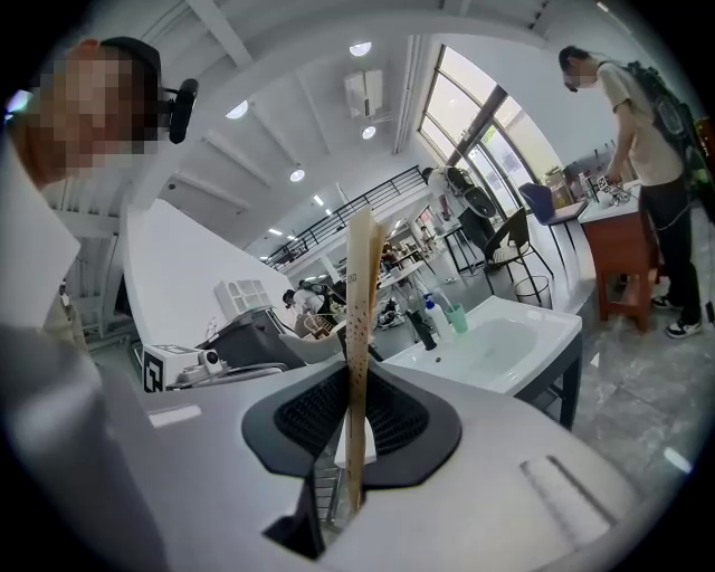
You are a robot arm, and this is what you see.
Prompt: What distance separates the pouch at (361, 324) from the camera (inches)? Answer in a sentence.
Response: From the lens, the pouch at (361, 324) is about 3.8in away.

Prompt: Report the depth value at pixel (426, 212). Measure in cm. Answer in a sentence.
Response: The distance from the camera to pixel (426, 212) is 616.3cm.

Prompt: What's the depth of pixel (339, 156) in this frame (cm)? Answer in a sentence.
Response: In this image, the depth of pixel (339, 156) is roughly 529.3cm.

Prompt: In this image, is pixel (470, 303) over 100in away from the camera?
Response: nope

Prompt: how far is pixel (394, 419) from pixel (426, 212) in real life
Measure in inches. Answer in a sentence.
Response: The Euclidean distance from pixel (426, 212) to pixel (394, 419) measures 283.2in.

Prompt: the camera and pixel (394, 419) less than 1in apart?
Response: nope

